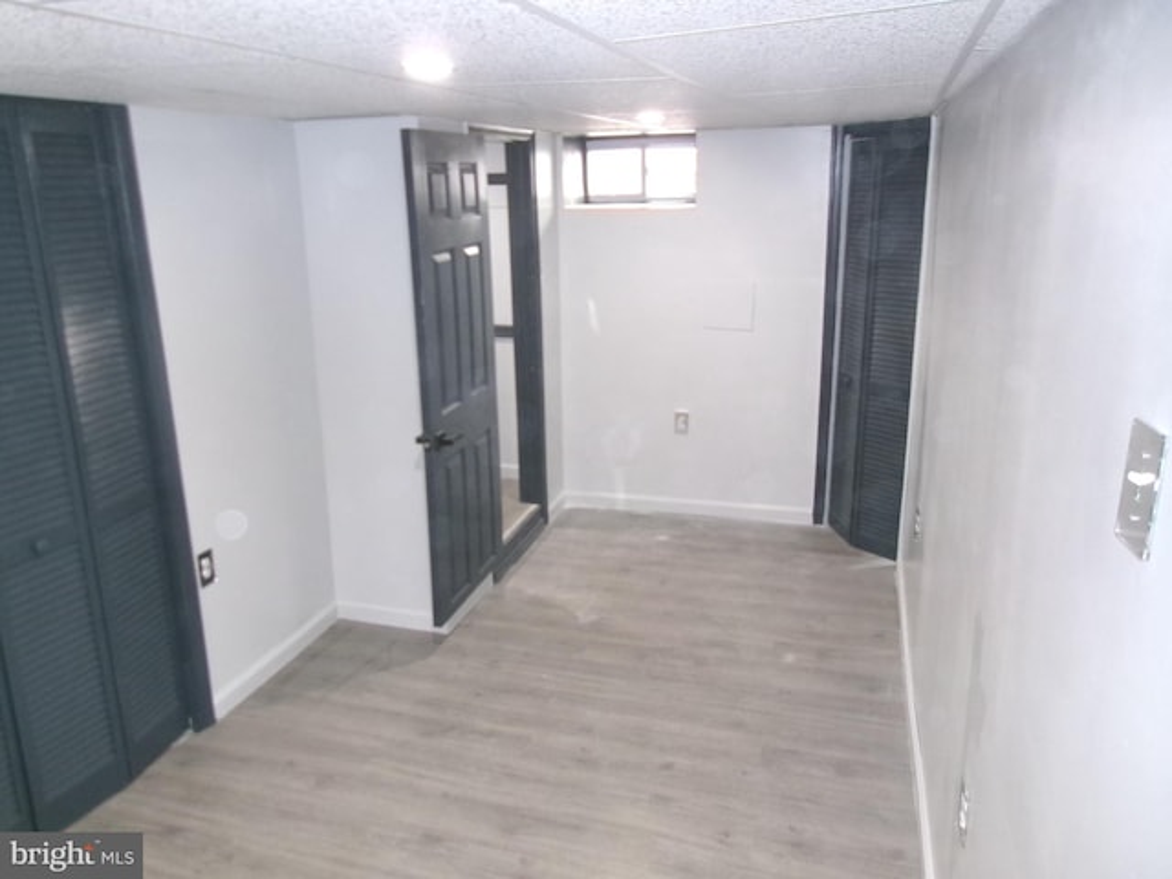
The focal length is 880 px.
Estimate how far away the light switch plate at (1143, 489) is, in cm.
99.9
